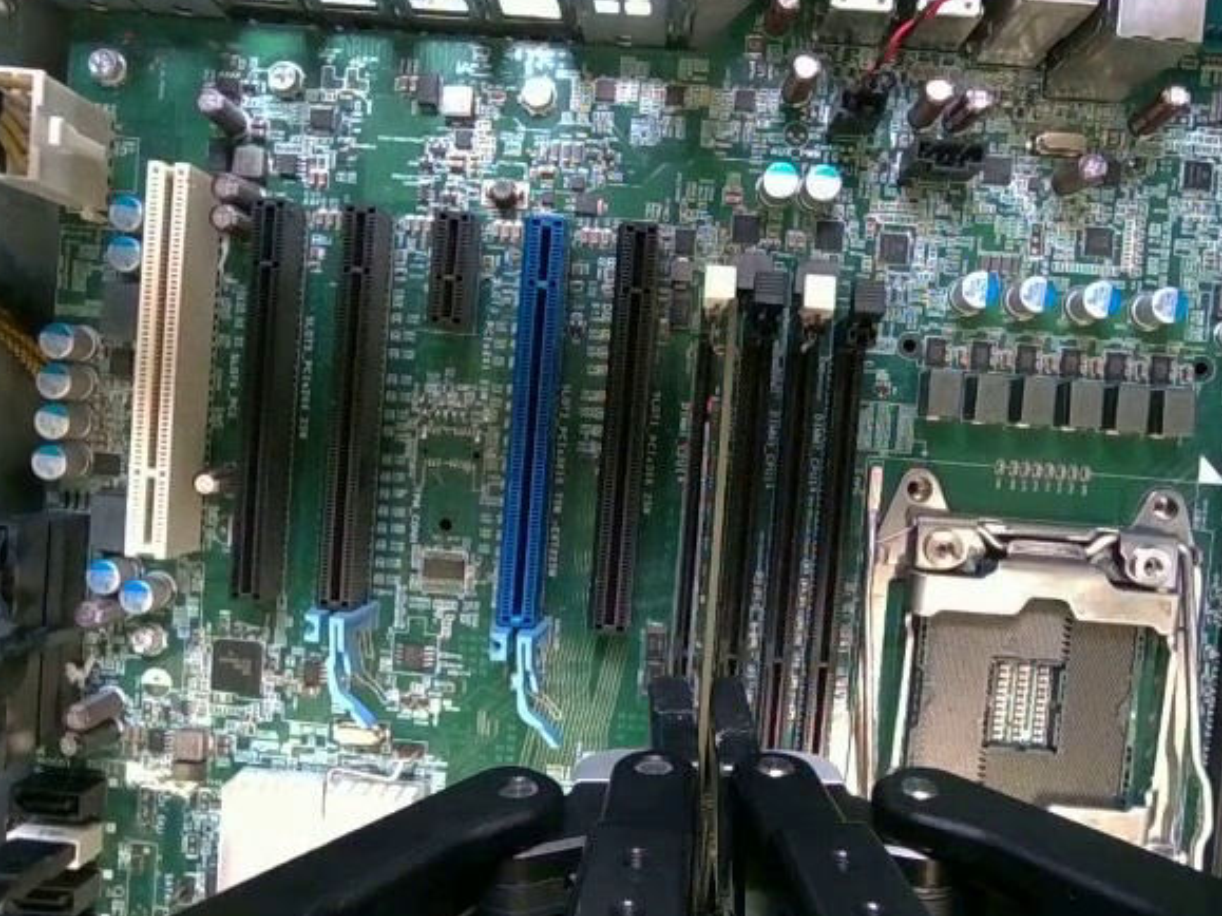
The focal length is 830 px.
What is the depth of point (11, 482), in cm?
18.6
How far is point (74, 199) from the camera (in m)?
0.18
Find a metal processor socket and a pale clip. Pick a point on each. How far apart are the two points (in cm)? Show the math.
Metal processor socket: at (1030, 680), depth: about 18.7 cm
Pale clip: at (722, 281), depth: about 16.8 cm
Gap in the image plane: about 11.2 cm
Depth gap = 18.7 - 16.8 = 1.9 cm
Straight-line distance = sqrt(gap in the image plane^2 + depth gap^2) = sqrt(11.2^2 + 1.9^2) = 11.4 cm
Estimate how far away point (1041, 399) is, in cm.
18.1
